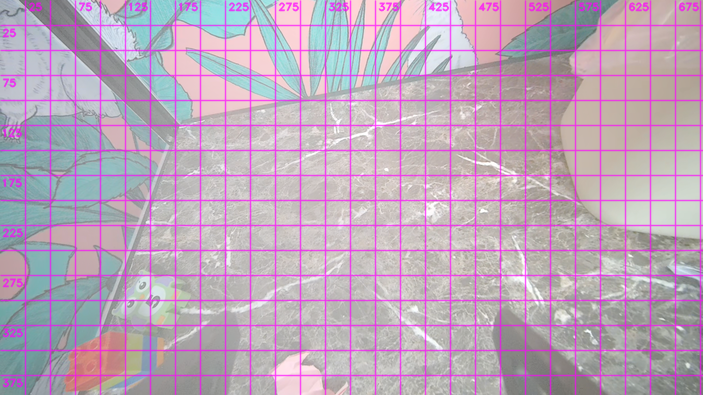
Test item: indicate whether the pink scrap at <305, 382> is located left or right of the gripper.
Left
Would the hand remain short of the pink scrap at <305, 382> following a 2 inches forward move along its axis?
Yes
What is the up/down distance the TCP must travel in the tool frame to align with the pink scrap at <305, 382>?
Down by 7.4 inches
